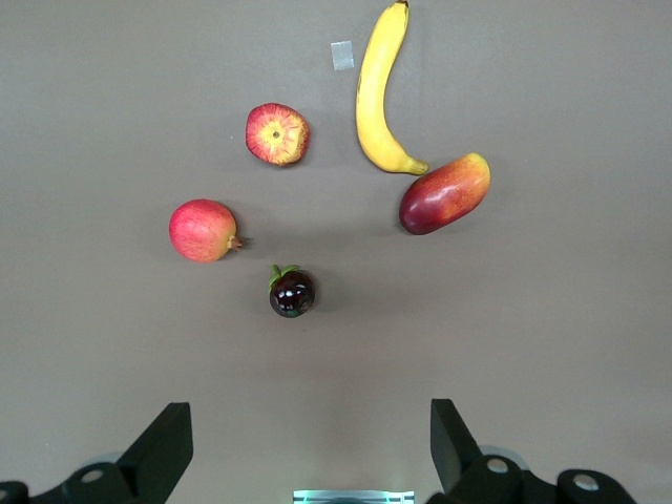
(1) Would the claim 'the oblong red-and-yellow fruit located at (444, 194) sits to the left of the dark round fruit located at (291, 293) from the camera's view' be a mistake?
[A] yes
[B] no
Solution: A
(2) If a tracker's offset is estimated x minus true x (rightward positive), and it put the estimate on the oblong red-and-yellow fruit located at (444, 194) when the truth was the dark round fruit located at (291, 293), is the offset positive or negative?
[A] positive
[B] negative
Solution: A
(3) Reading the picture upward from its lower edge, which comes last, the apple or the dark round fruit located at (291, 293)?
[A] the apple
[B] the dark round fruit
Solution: A
